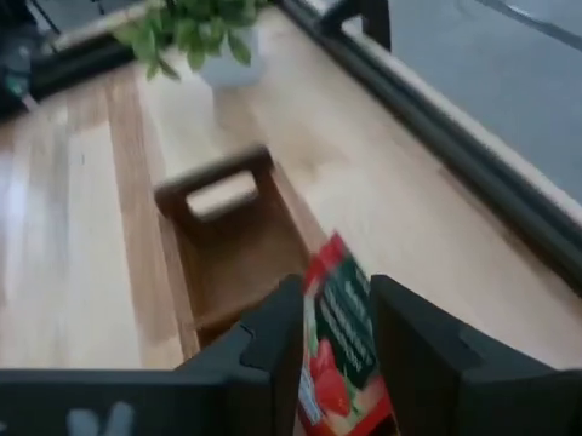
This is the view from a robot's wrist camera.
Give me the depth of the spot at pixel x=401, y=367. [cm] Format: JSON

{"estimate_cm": 8.1}

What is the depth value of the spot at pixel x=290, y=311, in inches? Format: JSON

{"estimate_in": 3.2}

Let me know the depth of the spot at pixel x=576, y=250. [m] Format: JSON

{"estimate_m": 0.197}

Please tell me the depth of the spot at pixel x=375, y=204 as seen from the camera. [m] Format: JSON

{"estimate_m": 0.263}

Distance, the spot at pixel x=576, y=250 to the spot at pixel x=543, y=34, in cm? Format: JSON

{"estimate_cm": 195.1}

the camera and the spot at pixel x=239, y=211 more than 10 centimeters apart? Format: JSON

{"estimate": true}

